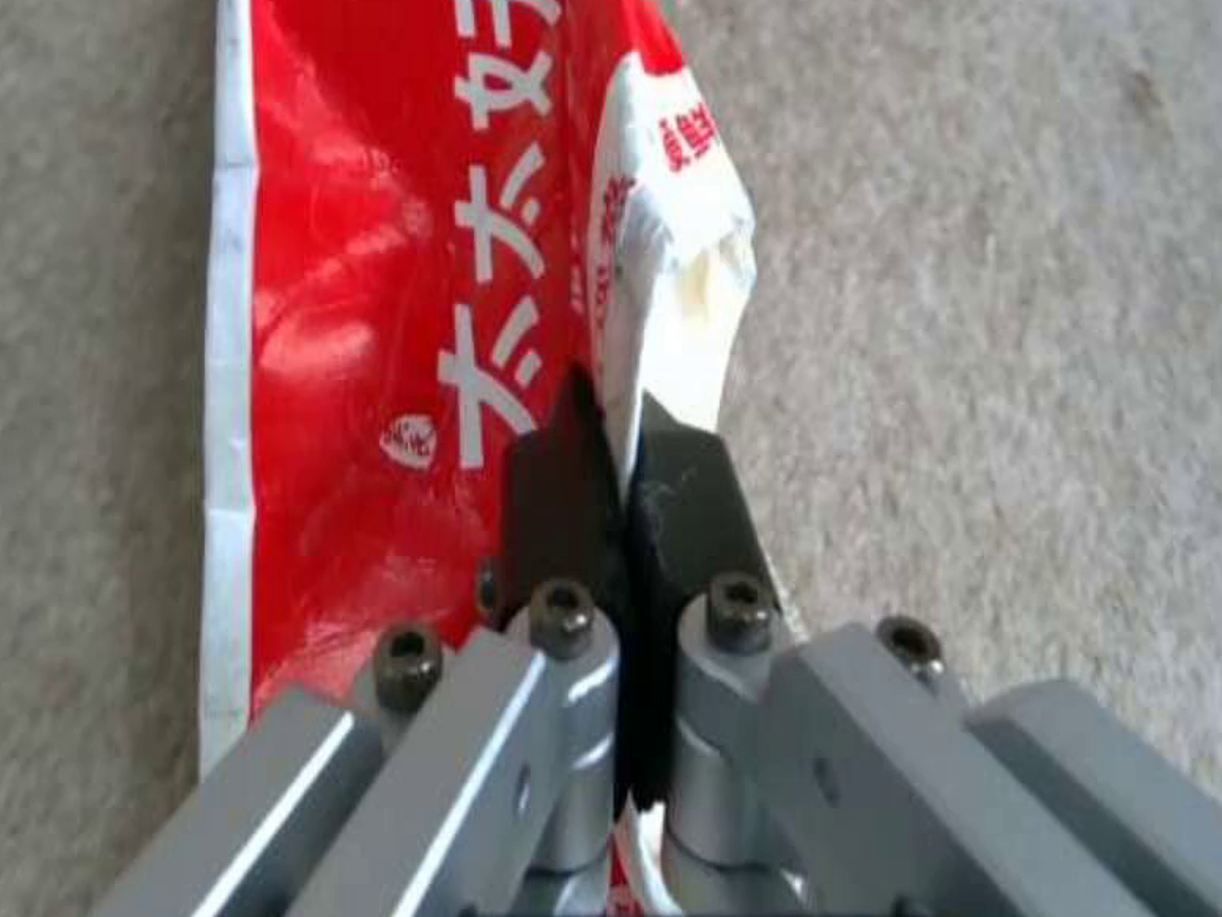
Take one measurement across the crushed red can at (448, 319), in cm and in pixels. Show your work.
Physical size: about 8.9 cm
Endpoints: (209, 311), (734, 330)
Size in pixels = sqrt((734 - 209)^2 + (330 - 311)^2) = 525 px
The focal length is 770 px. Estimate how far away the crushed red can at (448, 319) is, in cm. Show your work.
Distance = focal length * physical size / size in pixels = 770 * 8.9 / 525 = 13.1 cm
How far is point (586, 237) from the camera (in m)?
0.131
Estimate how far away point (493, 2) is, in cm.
13.7
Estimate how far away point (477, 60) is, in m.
0.138
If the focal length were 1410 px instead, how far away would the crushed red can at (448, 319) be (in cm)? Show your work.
Distance = focal length * physical size / size in pixels = 1410 * 8.9 / 525 = 23.9 cm
